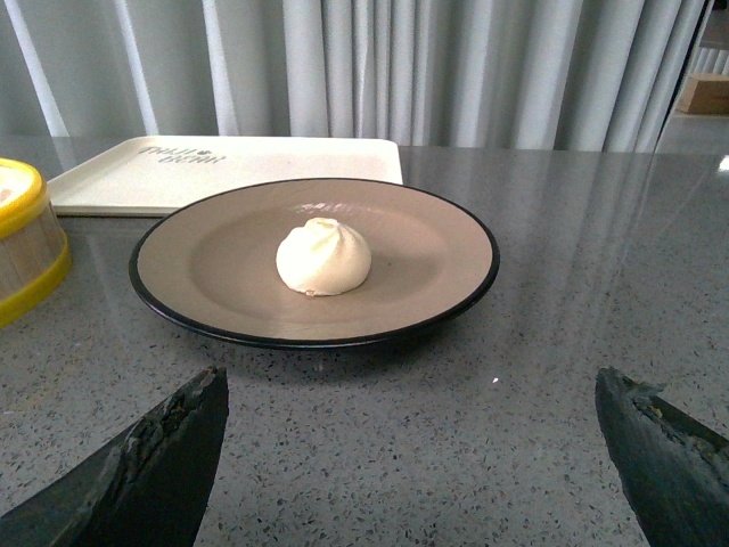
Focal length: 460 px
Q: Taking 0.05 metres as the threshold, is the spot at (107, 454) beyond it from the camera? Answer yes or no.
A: yes
